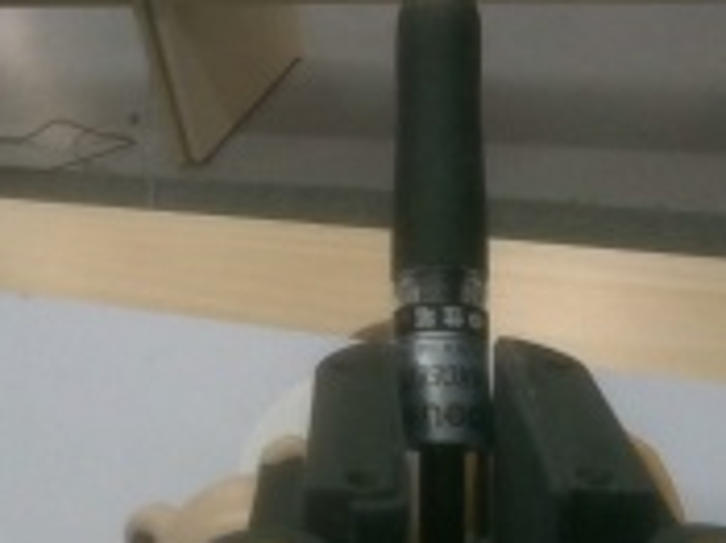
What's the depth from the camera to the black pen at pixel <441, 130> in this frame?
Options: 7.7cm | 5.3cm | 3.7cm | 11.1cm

11.1cm

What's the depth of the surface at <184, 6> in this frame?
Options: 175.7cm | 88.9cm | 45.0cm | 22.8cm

175.7cm

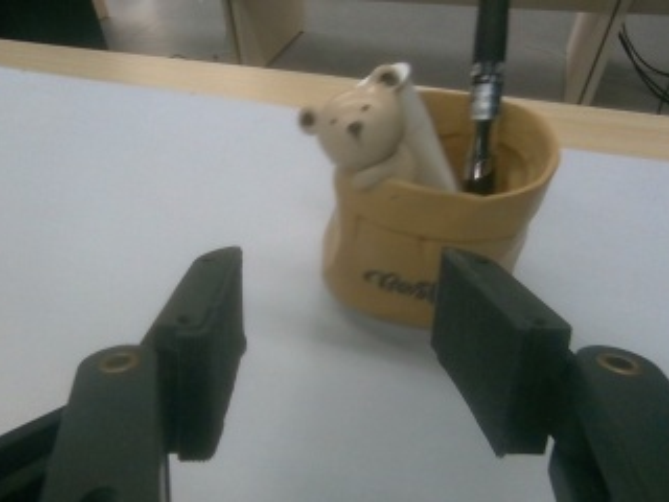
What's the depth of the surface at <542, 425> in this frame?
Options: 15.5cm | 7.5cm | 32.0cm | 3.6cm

7.5cm

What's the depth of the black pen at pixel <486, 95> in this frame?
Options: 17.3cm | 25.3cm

17.3cm

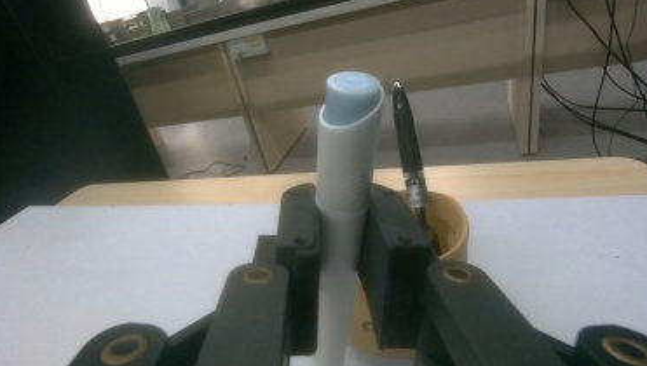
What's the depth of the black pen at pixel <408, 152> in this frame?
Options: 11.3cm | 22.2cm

22.2cm

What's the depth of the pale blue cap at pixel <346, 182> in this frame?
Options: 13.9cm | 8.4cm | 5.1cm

8.4cm

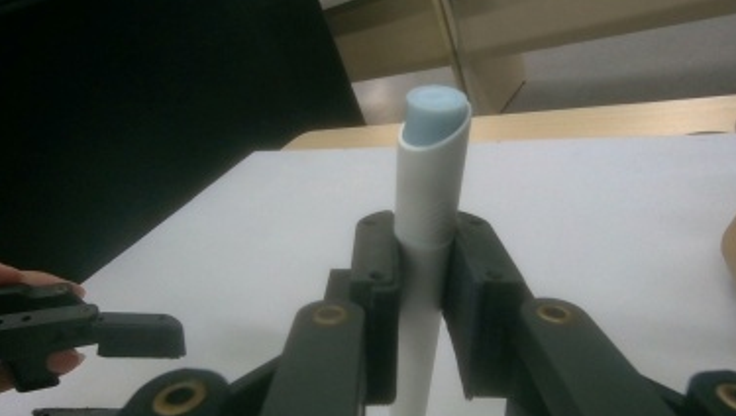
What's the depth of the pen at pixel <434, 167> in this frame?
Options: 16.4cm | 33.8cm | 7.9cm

7.9cm

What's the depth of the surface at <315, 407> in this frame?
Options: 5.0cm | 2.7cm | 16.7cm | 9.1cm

5.0cm

